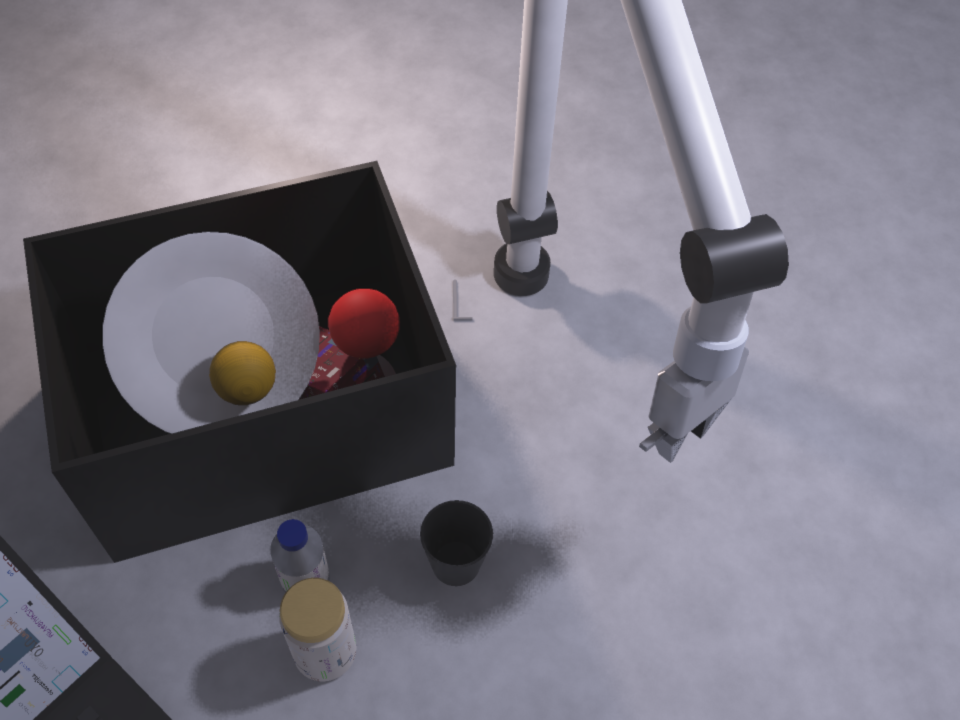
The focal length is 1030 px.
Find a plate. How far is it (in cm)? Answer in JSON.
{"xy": [201, 318], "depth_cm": 111.7}
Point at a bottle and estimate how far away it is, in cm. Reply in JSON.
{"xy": [298, 554], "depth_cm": 105.0}
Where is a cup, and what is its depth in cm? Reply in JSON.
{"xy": [456, 540], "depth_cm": 116.9}
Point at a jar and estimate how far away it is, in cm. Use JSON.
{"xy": [318, 629], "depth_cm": 97.7}
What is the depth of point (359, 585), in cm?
114.3
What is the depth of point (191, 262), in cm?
110.0
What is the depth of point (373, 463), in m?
1.158
